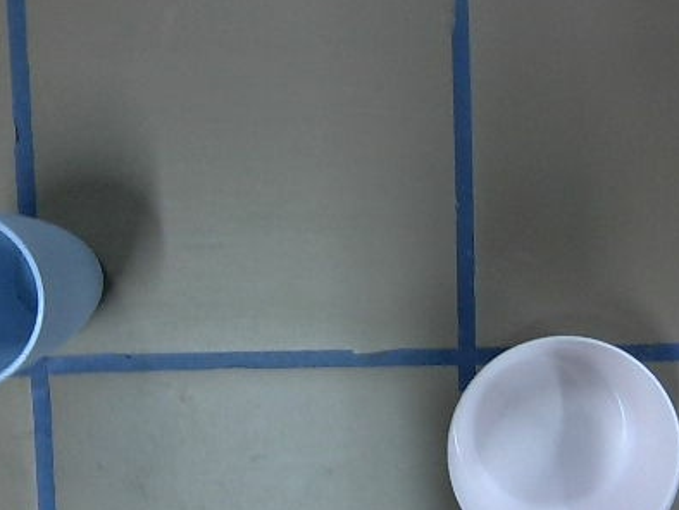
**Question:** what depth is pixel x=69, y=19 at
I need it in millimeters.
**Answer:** 449 millimeters

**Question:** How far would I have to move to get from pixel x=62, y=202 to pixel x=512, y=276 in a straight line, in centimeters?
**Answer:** 25.2 centimeters

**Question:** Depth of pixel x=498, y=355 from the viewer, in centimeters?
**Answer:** 40.1 centimeters

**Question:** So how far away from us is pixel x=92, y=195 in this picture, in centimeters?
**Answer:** 45.4 centimeters

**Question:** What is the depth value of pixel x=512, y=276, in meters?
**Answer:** 0.438 meters

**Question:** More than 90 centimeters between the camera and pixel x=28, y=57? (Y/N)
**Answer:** N

